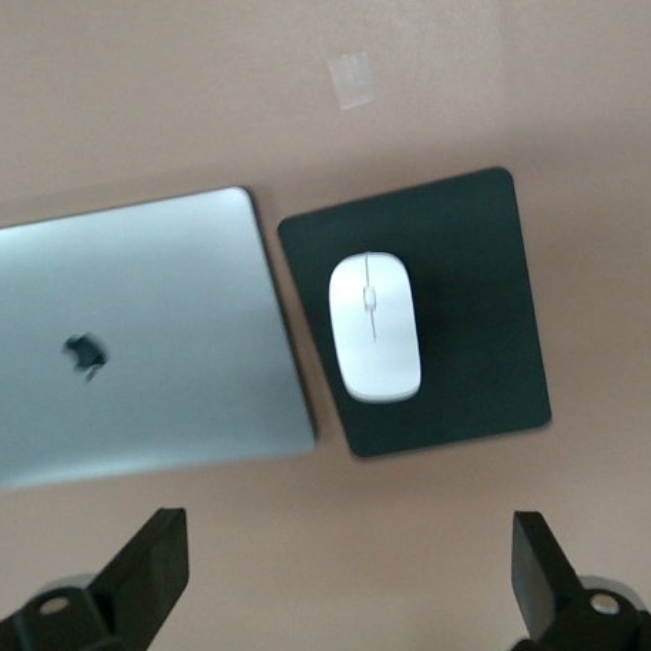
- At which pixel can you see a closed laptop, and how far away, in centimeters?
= (111, 338), 41 centimeters
